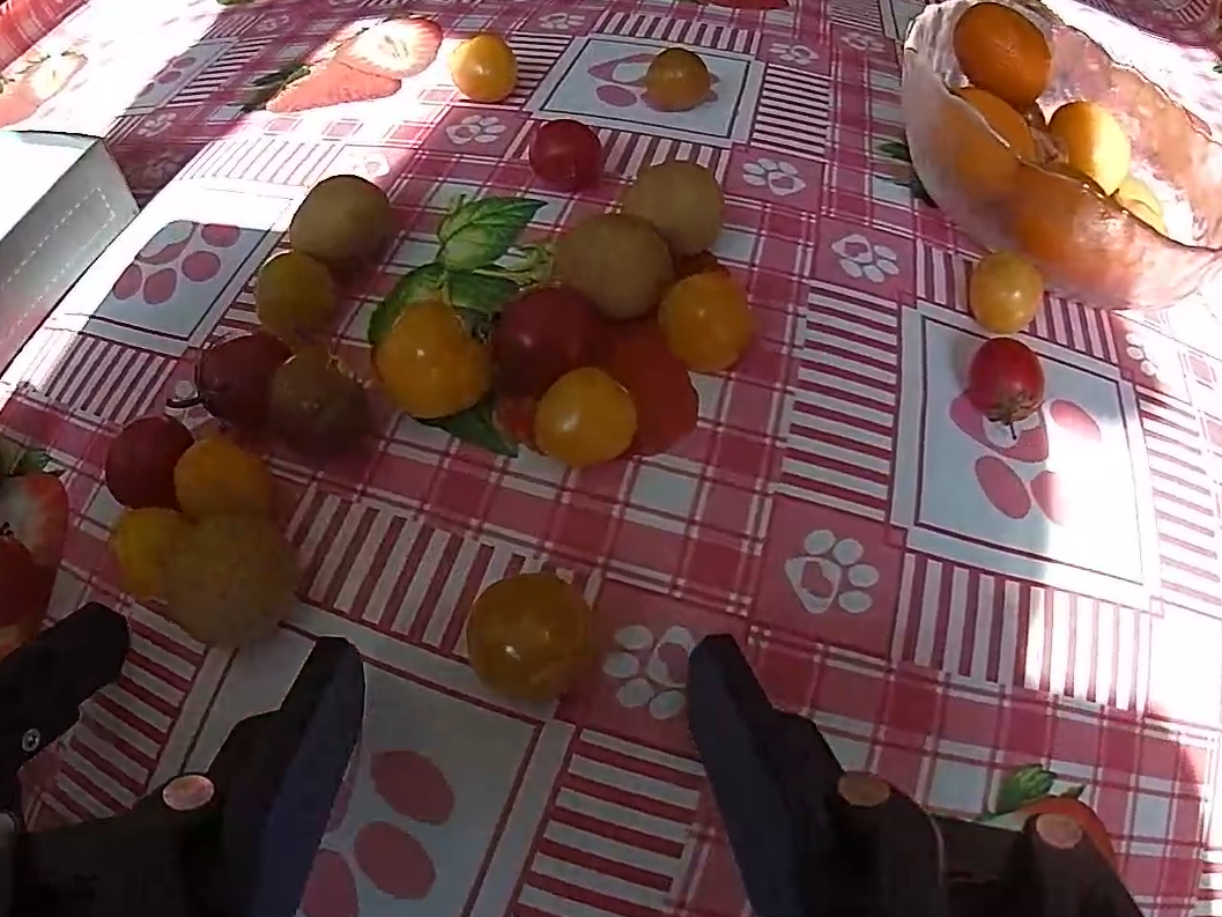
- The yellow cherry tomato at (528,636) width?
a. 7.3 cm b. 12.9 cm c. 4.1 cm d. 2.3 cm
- d
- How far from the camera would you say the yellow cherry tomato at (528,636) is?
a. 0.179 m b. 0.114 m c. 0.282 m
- b
